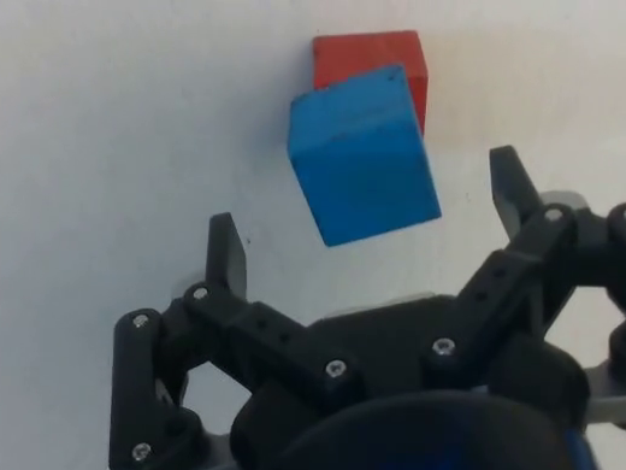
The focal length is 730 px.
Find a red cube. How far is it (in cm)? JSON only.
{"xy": [341, 57], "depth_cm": 32.9}
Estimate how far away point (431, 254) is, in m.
0.430
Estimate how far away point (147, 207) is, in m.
0.417
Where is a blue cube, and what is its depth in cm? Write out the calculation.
Position in the image: (358, 153)
Endpoints: (338, 83), (379, 233)
Size in the image = √((379 − 338)² + (233 − 83)²) = 156 px
True size ≈ 6.4 cm
Distance from the camera = focal length × true size ÷ size in the image = 730 × 6.4 ÷ 156 = 29.9 cm
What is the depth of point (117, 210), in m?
0.419
